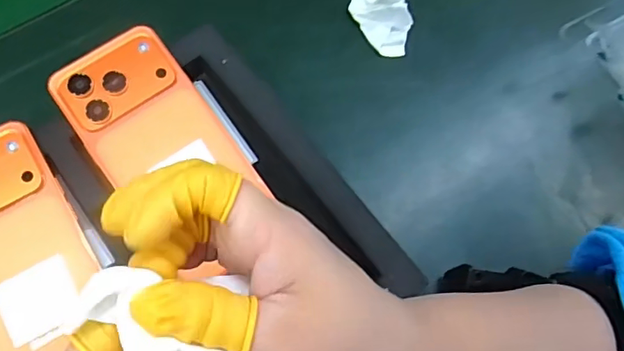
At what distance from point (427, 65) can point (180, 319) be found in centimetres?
28.8

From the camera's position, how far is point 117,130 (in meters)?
0.31

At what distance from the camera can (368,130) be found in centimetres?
36.5

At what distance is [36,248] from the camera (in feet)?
0.94

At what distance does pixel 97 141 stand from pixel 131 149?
2.1cm

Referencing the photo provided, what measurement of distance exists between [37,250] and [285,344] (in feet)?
0.63

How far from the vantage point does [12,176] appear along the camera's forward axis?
290mm

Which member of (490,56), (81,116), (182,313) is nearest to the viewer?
(182,313)

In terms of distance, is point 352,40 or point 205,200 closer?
point 205,200

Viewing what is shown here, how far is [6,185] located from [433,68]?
0.981 ft

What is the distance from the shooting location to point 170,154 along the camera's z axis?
312mm

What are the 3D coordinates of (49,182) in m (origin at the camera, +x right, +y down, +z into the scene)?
(-0.158, 0.004, 0.295)

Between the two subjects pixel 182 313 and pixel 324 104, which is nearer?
pixel 182 313

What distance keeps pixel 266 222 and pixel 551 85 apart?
0.31 metres

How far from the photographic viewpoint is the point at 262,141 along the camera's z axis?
33.2 centimetres

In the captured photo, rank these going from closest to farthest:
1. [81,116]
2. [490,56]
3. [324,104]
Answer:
[81,116] < [324,104] < [490,56]

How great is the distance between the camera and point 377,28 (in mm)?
386

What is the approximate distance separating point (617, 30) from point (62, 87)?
390mm

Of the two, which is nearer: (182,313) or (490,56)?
(182,313)

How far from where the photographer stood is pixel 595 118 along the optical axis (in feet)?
1.27

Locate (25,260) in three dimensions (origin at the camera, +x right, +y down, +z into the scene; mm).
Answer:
(-166, 49, 284)

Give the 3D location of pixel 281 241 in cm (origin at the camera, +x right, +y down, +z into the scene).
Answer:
(-1.1, 2.2, 17.4)

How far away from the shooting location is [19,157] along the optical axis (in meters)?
0.29
